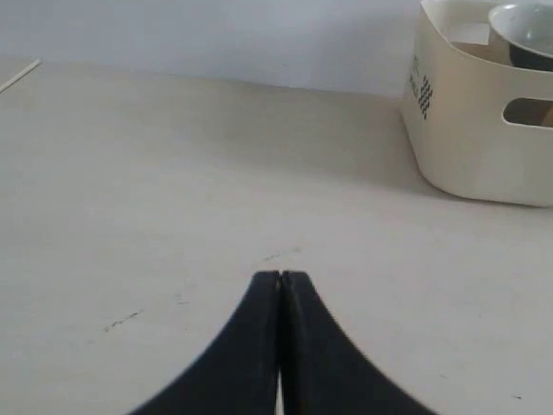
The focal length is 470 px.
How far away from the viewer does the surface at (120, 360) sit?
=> 12.1 inches
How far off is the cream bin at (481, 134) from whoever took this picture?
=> 16.6 inches
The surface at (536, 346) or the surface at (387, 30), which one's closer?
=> the surface at (536, 346)
